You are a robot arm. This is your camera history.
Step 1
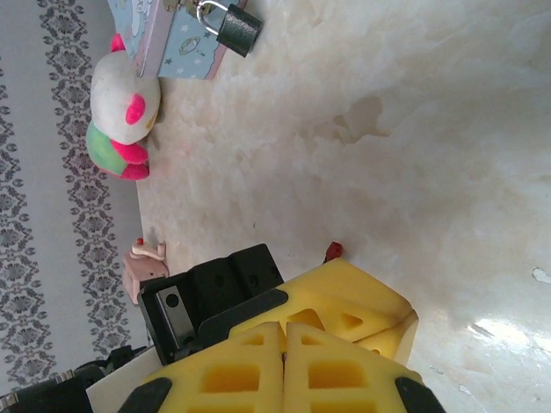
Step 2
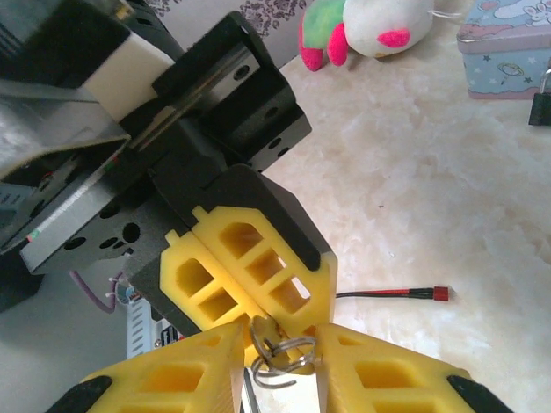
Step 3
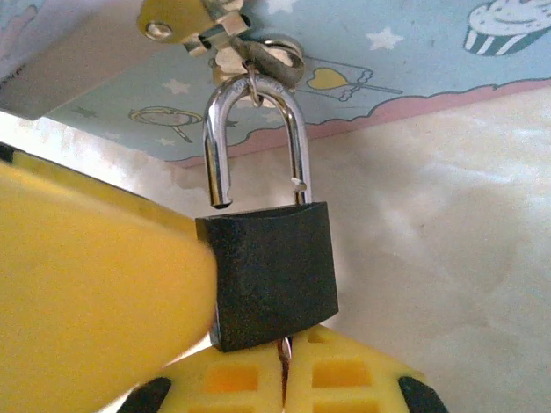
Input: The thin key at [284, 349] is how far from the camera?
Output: 75 mm.
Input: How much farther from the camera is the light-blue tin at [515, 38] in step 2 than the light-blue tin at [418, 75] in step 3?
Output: 210 mm.
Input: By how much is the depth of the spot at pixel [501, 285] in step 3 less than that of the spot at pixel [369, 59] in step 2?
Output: 426 mm.
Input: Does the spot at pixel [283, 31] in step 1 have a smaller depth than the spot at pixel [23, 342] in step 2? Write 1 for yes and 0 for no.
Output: 1
